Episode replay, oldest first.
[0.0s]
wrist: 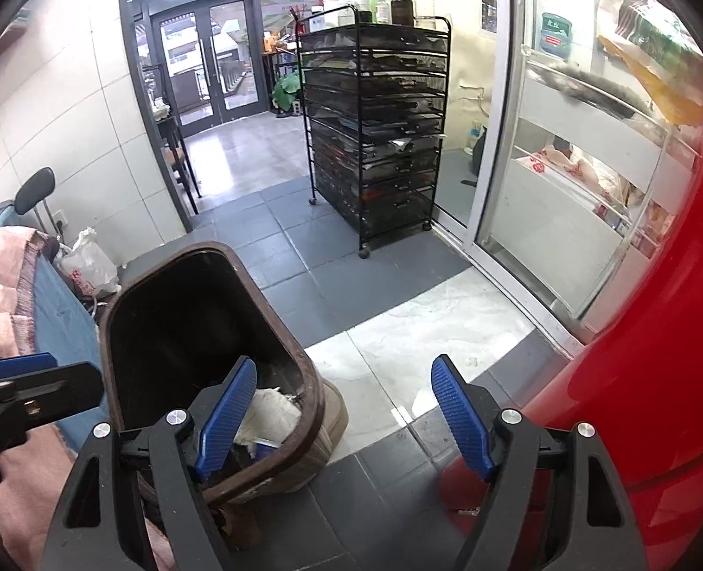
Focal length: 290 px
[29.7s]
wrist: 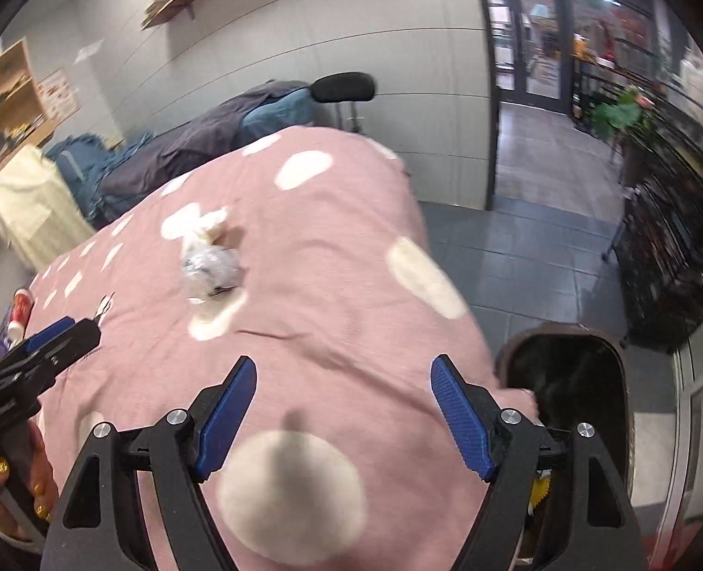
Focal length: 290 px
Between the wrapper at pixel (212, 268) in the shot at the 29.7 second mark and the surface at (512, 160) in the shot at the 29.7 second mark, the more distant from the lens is the surface at (512, 160) in the shot at the 29.7 second mark.
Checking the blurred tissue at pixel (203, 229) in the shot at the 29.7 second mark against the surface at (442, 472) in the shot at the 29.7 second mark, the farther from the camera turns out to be the blurred tissue at pixel (203, 229) in the shot at the 29.7 second mark.
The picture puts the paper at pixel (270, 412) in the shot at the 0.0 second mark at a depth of 454 millimeters.
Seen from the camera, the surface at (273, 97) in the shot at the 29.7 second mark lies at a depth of 868 millimeters.
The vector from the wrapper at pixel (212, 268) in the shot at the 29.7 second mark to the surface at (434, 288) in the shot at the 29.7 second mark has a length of 198 millimeters.
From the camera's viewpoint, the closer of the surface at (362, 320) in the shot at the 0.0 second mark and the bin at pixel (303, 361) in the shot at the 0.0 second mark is the bin at pixel (303, 361) in the shot at the 0.0 second mark.
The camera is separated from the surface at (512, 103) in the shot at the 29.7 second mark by 2926 millimeters.
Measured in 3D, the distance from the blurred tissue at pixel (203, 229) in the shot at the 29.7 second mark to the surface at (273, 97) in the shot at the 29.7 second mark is 879 millimeters.
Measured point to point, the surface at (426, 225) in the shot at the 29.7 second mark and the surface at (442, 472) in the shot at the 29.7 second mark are 1267 millimeters apart.
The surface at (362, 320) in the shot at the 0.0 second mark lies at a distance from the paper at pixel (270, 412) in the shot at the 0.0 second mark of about 483 millimeters.
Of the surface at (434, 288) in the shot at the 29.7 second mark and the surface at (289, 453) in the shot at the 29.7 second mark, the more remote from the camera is the surface at (434, 288) in the shot at the 29.7 second mark.
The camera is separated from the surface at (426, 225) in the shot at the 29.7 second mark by 1280 millimeters.
